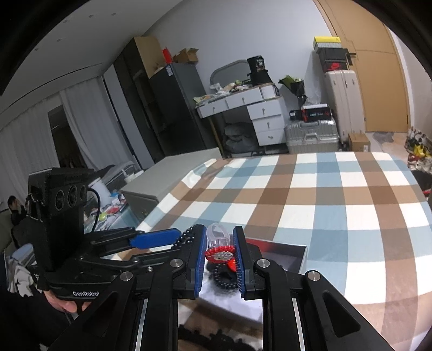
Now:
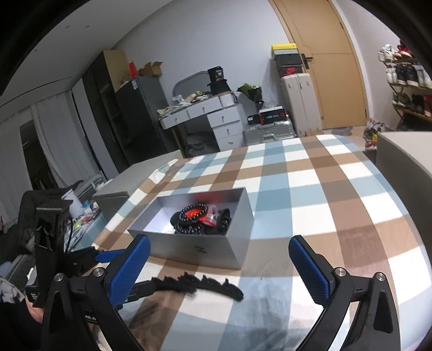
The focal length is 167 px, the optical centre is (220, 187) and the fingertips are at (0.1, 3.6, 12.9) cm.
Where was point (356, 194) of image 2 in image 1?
[412, 252]
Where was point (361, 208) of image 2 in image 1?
[414, 273]
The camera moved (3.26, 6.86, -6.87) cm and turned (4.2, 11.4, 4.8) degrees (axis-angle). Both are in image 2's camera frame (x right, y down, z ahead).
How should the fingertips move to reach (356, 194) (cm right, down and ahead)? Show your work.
Match in image 1: (412, 252)
Lens distortion: too large to triangulate
Depth ≈ 21.5 cm
Right of the camera ≈ 23.4 cm
Down from the camera ≈ 1.1 cm
Offset = (right, down, depth) - fingertips = (23.4, 1.1, 21.5) - (0.1, 3.6, 12.9) = (23.3, -2.5, 8.6) cm
Between the fingers? no
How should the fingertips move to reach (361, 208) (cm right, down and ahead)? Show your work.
Match in image 1: (414, 273)
Lens distortion: too large to triangulate
Depth ≈ 18.8 cm
Right of the camera ≈ 22.0 cm
Down from the camera ≈ 3.2 cm
Offset = (right, down, depth) - fingertips = (22.0, 3.2, 18.8) - (0.1, 3.6, 12.9) = (21.9, -0.4, 5.9) cm
Between the fingers? no
